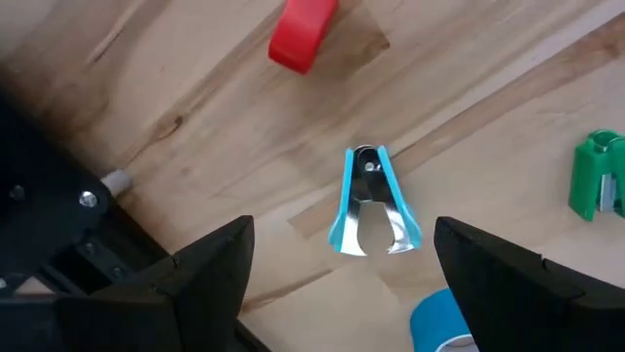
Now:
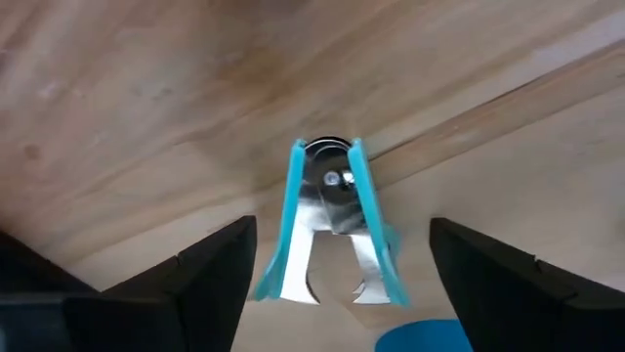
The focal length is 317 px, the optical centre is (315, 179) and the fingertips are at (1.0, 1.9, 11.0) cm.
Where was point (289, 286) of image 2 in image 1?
[346, 244]
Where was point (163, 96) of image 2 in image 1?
[271, 129]
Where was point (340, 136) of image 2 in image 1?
[373, 144]
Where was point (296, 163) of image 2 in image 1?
[349, 159]
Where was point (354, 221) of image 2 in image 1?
[386, 194]
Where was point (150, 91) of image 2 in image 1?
[264, 128]
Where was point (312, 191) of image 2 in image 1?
[359, 176]
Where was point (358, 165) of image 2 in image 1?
[385, 162]
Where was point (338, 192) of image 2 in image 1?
[373, 175]
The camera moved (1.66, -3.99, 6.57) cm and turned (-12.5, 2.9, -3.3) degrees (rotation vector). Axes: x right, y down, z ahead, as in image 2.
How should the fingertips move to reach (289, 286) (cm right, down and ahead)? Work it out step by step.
Match in image 1: (346, 244)
Lens distortion: small
Corrected for the turn = (346, 244) rotated by (12.5, -2.9, 3.3) degrees = (328, 175)
Disparity in y = 175 − 286 = -111 px
Pixels from centre = 175 − 179 = -4 px
Depth = (focal length × move down − pixels from centre × move ahead) / disparity = (317 × (-3.99) − (-4) × 6.57) / (-111) = (-1264.83 − (-26.28)) / (-111) = -1238.55 / (-111) = 11.2 cm
Right of the camera = (x − centre x) × depth / focal length = (289 − 315) × 11.2 / 317 = -0.9 cm
Down from the camera = (y − centre y) × depth / focal length = (286 − 179) × 11.2 / 317 = 3.8 cm
From the fingertips = (right, down, depth) − fingertips = (-0.9, 3.8, 11.2) − (1.0, 1.9, 11.0) = (-1.9, 1.9, 0.2) cm
If I closed now, would that point be between the fingertips? maybe
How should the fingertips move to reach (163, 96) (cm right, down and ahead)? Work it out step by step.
Match in image 1: (271, 129)
Lens distortion: small
Corrected for the turn = (271, 129) rotated by (12.5, -2.9, 3.3) degrees = (256, 50)
Disparity in x = 256 − 163 = 93 px
Pixels from centre = 256 − 315 = -59 px
Depth = (focal length × move right − pixels from centre × move ahead) / disparity = (317 × 1.66 − (-59) × 6.57) / 93 = (526.22 − (-387.63)) / 93 = 913.85 / 93 = 9.8 cm
Right of the camera = (x − centre x) × depth / focal length = (163 − 315) × 9.8 / 317 = -4.7 cm
Down from the camera = (y − centre y) × depth / focal length = (96 − 179) × 9.8 / 317 = -2.6 cm
From the fingertips = (right, down, depth) − fingertips = (-4.7, -2.6, 9.8) − (1.0, 1.9, 11.0) = (-5.7, -4.5, -1.2) cm
If I closed now, would that point be between the fingertips? no
